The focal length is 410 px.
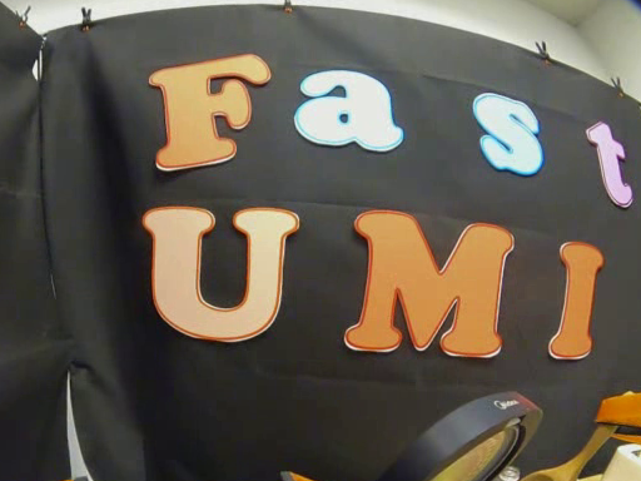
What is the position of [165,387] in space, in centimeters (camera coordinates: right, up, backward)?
(-34.6, -38.6, -81.1)

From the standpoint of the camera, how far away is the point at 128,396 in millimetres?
829

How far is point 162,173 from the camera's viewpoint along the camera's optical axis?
0.820 meters

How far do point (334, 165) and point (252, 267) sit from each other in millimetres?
298

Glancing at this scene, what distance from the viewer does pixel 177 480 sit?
0.807 meters

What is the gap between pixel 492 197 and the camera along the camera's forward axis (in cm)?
84.8

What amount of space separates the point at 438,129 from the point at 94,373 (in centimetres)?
104.3

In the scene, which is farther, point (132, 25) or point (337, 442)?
point (132, 25)

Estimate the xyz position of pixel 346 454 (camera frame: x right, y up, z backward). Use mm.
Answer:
(91, -517, -773)

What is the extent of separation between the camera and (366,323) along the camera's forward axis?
79.8cm

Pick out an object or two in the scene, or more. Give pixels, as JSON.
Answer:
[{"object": "rice cooker", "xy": [458, 460]}]

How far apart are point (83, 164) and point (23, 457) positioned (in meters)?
0.767

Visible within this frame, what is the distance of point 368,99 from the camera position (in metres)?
0.861

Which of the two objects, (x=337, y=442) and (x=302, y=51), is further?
(x=302, y=51)

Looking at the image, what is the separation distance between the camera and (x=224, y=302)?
0.806 metres

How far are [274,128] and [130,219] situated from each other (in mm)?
398

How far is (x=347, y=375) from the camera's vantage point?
2.596 ft
